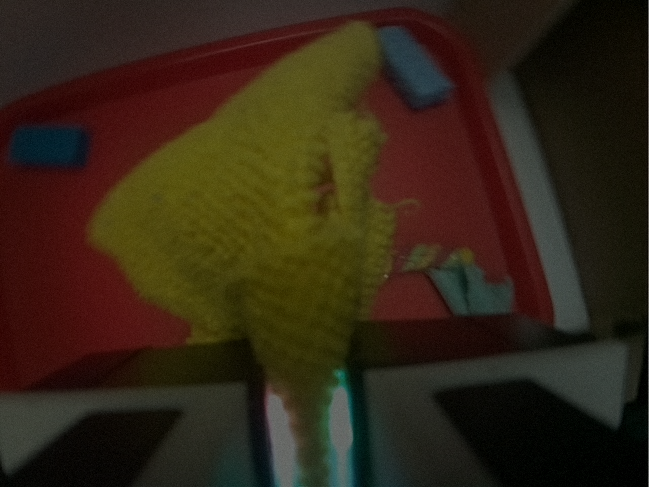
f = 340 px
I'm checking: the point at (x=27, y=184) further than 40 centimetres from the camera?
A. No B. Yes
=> A.
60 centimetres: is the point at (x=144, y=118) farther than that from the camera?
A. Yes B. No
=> B.
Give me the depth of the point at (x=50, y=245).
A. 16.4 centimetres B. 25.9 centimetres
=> B.
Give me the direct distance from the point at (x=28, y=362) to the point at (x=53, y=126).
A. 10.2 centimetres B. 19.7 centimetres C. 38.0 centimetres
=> B.
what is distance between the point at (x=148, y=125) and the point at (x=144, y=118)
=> 0.8 centimetres.
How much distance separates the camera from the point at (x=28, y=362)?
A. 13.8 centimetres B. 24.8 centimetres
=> B.
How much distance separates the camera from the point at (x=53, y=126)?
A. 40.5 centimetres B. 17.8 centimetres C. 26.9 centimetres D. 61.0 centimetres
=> C.
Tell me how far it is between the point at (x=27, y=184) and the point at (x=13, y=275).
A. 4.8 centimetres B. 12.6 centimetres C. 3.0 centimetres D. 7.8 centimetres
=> D.
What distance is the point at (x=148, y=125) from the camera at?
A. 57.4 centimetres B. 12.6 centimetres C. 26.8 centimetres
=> C.
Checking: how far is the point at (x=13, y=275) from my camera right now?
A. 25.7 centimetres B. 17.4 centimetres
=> A.
